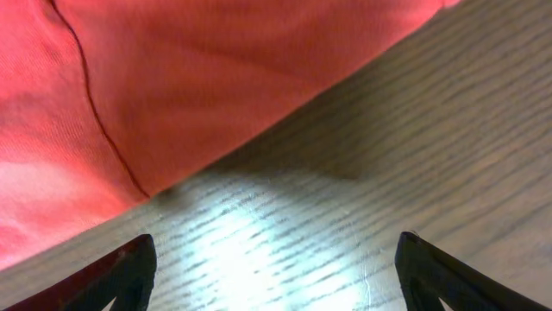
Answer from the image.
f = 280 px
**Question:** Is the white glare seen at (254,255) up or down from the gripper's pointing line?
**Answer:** down

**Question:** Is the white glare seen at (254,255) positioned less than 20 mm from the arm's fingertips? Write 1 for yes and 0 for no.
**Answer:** 0

